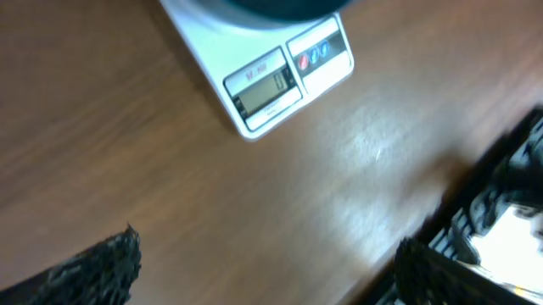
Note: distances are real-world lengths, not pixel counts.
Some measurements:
The spot at (316,246) and the spot at (238,31) sit about 9.5 inches from each other.
Along the camera's viewing axis, the spot at (514,168) is 16.4 inches out.
The distance from the camera to the spot at (168,160) comes out to 9.7 inches.
Seen from the camera, the spot at (196,142) lies at a depth of 10.0 inches.
From where the picture was taken, the spot at (475,151) is about 17.2 inches away.
The spot at (316,246) appears at a camera distance of 12.6 inches.
In camera coordinates, the spot at (368,289) has a depth of 14.1 inches.
Measured in 3D, the distance from the spot at (368,289) to the spot at (475,151) is 11.0 inches.
